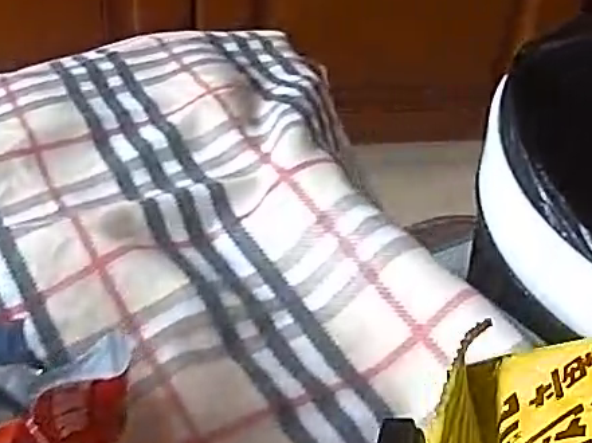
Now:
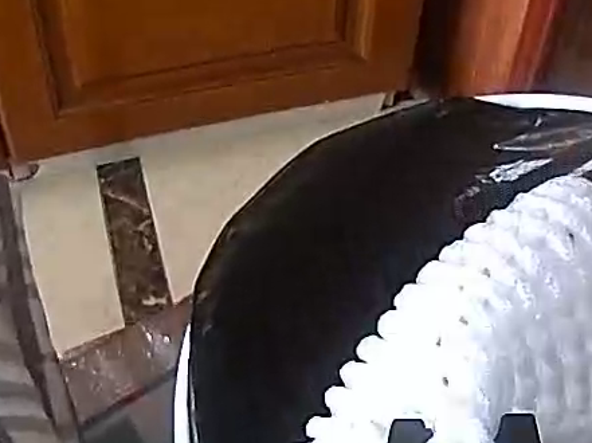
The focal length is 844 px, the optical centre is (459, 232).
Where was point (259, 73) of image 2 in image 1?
[424, 105]
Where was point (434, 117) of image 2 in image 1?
out of view
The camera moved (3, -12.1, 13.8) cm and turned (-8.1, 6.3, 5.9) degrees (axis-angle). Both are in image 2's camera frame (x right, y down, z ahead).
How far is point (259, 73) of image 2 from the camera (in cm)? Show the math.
In image 1: (424, 105)
Lens distortion: too large to triangulate
Depth by eye ≈ 84.3 cm
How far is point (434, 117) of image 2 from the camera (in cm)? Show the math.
In image 1: out of view, so can't triangulate
Depth by eye ≈ 23.9 cm
